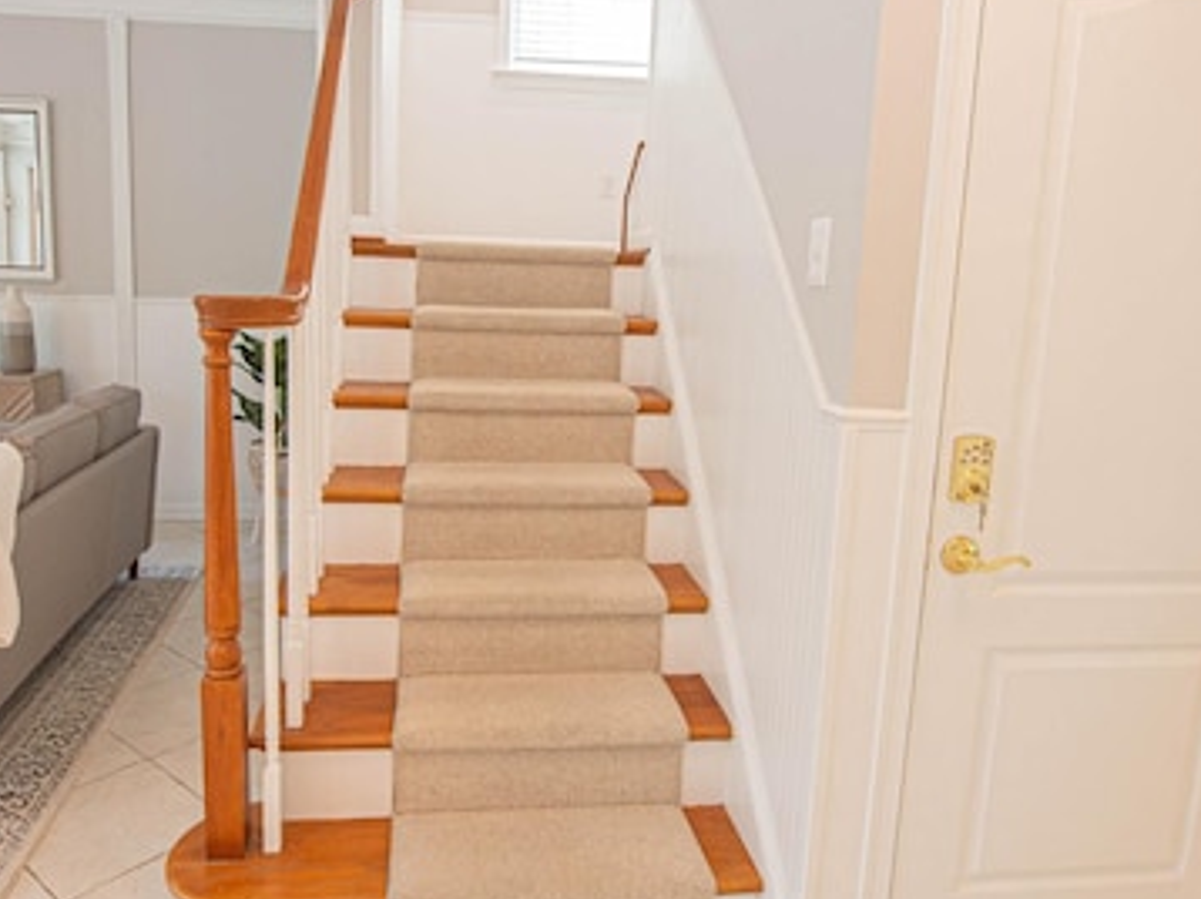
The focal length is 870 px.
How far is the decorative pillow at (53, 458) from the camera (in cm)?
284.6
